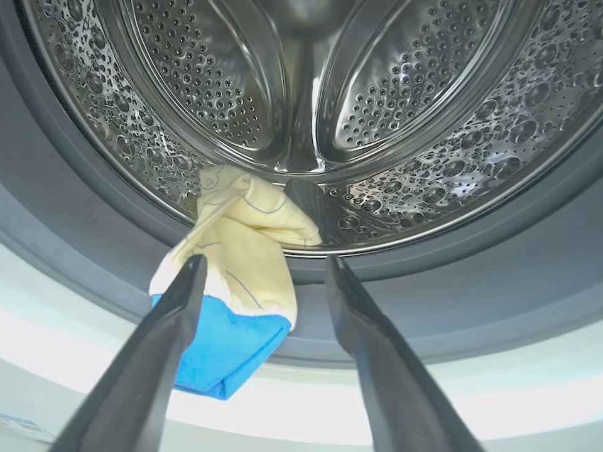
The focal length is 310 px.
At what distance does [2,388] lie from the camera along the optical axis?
219 millimetres

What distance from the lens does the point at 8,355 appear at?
0.572ft

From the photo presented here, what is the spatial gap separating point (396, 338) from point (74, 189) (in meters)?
0.165

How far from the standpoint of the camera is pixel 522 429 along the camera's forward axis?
206 mm

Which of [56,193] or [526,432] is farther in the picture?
[526,432]

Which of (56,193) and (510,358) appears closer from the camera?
(56,193)

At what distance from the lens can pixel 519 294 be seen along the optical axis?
16.2 cm

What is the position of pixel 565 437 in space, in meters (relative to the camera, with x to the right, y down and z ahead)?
(0.164, 0.132, 0.204)

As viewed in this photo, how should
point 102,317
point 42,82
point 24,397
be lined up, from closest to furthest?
point 42,82, point 102,317, point 24,397

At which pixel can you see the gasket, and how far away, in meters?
[51,207], 0.133 meters

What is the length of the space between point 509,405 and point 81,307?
270 mm

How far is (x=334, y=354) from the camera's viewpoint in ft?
0.622

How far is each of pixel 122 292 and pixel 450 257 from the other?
0.193m

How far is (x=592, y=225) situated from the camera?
150 mm

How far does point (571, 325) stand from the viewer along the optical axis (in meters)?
0.153

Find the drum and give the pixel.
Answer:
(428, 95)

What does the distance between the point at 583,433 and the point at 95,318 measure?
0.307 m

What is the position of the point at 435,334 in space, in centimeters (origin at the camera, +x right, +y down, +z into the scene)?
(7.0, 5.8, 17.4)

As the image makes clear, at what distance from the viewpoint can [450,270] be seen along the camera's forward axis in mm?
193
